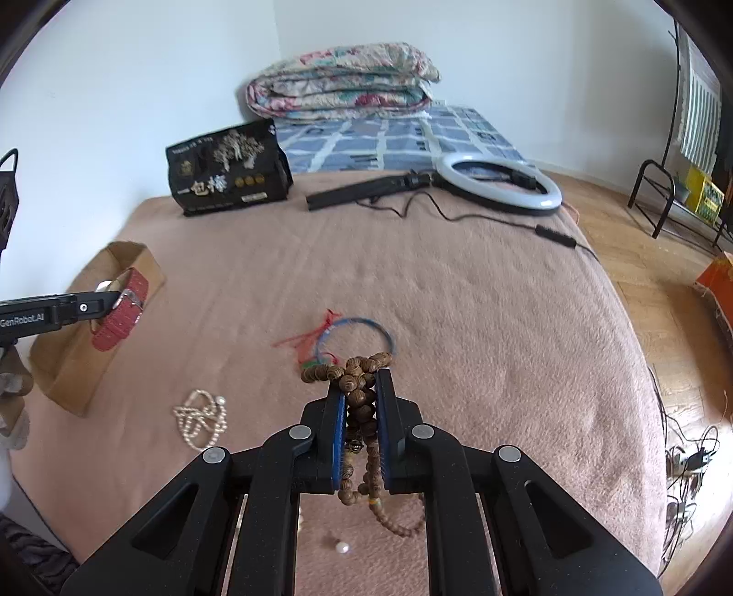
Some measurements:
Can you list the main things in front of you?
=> Beads, bracelets, ring light, black bag, open box, folded quilt
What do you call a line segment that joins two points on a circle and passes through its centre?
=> It is called a diameter.
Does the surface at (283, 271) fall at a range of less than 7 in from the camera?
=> No.
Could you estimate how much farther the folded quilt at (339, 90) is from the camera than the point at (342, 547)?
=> Around 27.4 in.
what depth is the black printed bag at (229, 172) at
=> Around 16.4 in.
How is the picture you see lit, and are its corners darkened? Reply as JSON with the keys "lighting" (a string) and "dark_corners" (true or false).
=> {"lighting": "bright and soft", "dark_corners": true}
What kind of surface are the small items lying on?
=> A soft, pinkish-beige cloth
